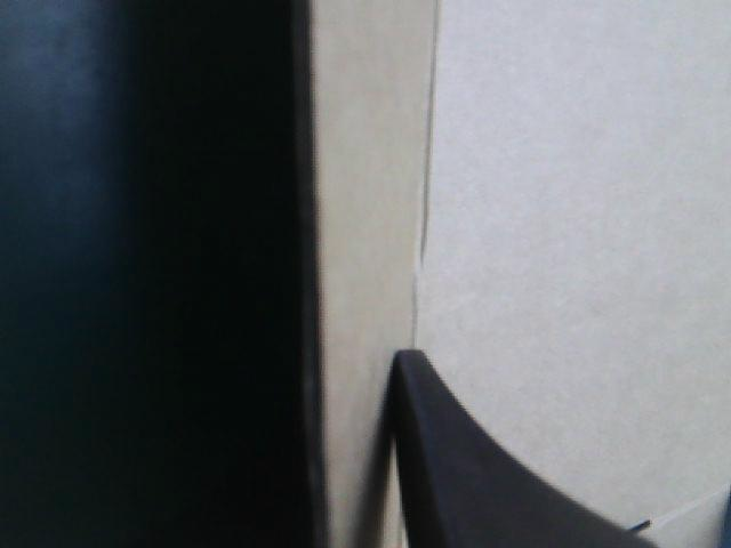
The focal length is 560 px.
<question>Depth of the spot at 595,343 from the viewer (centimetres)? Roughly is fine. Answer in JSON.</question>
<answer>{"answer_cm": 19}</answer>
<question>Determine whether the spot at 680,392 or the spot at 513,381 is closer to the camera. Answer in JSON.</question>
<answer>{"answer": "spot at 513,381"}</answer>
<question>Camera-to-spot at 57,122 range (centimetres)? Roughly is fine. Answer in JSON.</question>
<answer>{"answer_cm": 10}</answer>
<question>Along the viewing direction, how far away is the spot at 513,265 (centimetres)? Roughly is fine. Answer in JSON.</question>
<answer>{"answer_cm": 16}</answer>
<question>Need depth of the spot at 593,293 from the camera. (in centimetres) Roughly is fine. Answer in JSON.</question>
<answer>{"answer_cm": 18}</answer>
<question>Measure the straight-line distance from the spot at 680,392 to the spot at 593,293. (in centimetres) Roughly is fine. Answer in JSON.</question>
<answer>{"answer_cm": 7}</answer>
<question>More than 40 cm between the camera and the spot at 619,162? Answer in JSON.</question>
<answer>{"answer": false}</answer>
